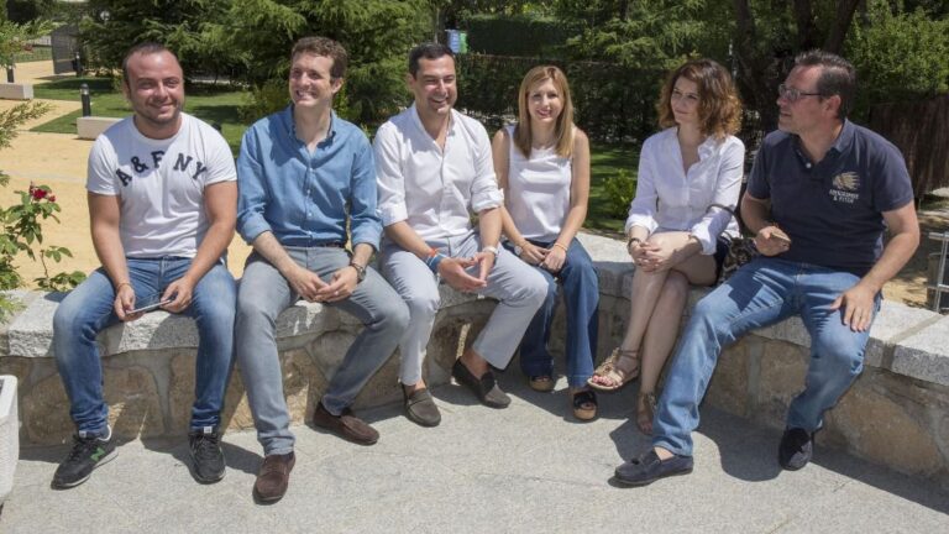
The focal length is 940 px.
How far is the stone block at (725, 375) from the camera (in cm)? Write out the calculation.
Endpoints: (740, 338), (723, 412)
True span ≈ 33.4 cm
Span in the image = √((740 − 723)² + (412 − 338)²) = 76 px
Distance = focal length × true span / span in the image = 940 × 33.4 / 76 = 413.1 cm
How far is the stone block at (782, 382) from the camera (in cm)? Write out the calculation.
Endpoints: (778, 341), (778, 429)
True span ≈ 37.0 cm
Span in the image = 429 − 341 = 88 px
Distance = focal length × true span / span in the image = 940 × 37.0 / 88 = 395.2 cm
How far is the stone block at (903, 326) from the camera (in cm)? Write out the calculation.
Endpoints: (895, 301), (878, 367)
True span ≈ 26.4 cm
Span in the image = √((895 − 878)² + (367 − 301)²) = 68 px
Distance = focal length × true span / span in the image = 940 × 26.4 / 68 = 364.9 cm
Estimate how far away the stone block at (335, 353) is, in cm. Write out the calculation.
Endpoints: (315, 363), (357, 331)
True span ≈ 22.3 cm
Span in the image = √((357 − 315)² + (363 − 331)²) = 53 px
Distance = focal length × true span / span in the image = 940 × 22.3 / 53 = 395.5 cm
